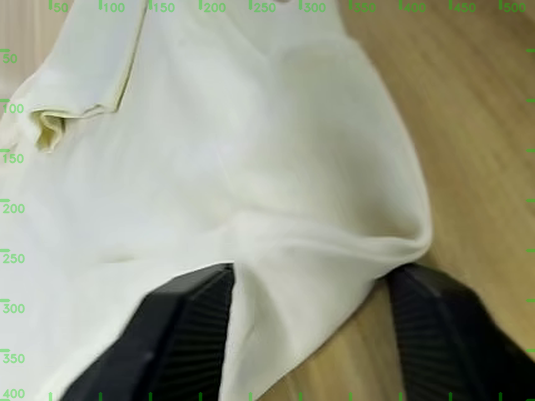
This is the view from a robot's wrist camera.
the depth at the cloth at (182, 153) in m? 0.160 m.
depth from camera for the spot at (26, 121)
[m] 0.269 m.
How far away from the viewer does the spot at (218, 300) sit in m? 0.085 m.
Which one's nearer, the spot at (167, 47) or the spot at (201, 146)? The spot at (201, 146).
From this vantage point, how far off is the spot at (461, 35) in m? 0.095 m.
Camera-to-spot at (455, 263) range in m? 0.085 m.
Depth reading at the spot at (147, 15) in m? 0.207 m.
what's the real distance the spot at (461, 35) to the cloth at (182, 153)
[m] 0.108 m.
